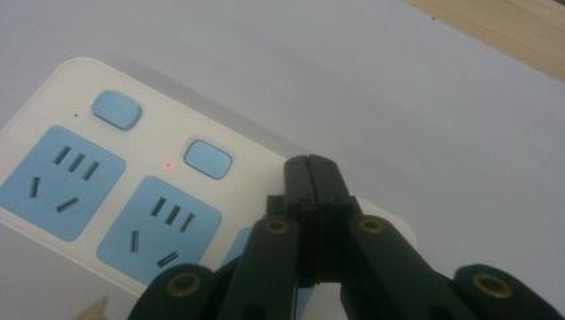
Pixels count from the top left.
The depth at pixel (328, 192) is 85 millimeters.
Along the camera's viewing axis, pixel (81, 148) is 111 millimeters out.
Pixel (136, 211) appears at a camera distance of 108 millimeters.
Measured from the camera, the closer of pixel (189, 246) and pixel (15, 232) is pixel (189, 246).
Between pixel (81, 148) and pixel (328, 192), the distance is 96 millimeters.
